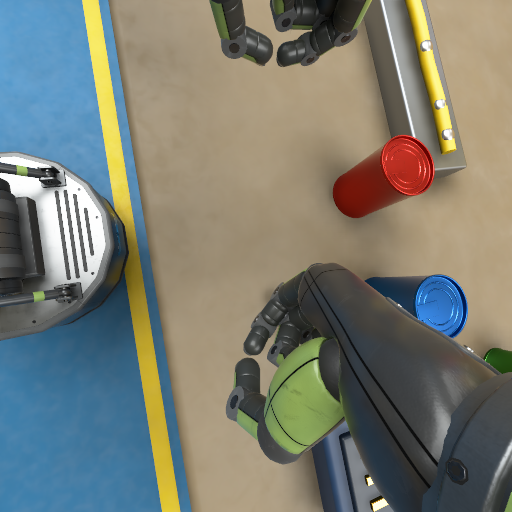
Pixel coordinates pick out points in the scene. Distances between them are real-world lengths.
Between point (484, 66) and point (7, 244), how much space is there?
3.389ft

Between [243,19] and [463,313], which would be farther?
[463,313]

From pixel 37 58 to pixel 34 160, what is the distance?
591mm

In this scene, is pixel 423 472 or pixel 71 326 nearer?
pixel 423 472

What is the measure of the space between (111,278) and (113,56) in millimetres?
932

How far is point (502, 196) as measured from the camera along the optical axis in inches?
15.78

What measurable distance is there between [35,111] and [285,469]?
1.34 metres

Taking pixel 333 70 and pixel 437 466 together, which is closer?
pixel 437 466

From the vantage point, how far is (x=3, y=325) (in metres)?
0.67

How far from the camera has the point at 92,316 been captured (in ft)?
3.06

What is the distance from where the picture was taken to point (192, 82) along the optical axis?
0.30 metres

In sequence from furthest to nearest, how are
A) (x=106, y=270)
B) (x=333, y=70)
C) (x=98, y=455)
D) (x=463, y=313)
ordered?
1. (x=98, y=455)
2. (x=106, y=270)
3. (x=333, y=70)
4. (x=463, y=313)

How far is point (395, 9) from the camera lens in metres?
0.34

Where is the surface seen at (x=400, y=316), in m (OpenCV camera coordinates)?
(0.050, 0.021, 0.089)

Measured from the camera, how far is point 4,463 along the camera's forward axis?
0.83 m

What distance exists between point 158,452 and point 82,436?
266mm

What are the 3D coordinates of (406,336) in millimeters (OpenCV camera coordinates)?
(45, 24, 76)

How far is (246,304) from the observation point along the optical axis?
0.29 metres

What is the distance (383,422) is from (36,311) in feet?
2.90

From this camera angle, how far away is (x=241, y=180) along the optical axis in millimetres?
301

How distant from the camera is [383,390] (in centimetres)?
6.8

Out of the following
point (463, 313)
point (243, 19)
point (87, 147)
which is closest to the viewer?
point (243, 19)

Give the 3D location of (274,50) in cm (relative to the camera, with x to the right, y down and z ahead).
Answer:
(2.4, -26.6, 33.1)
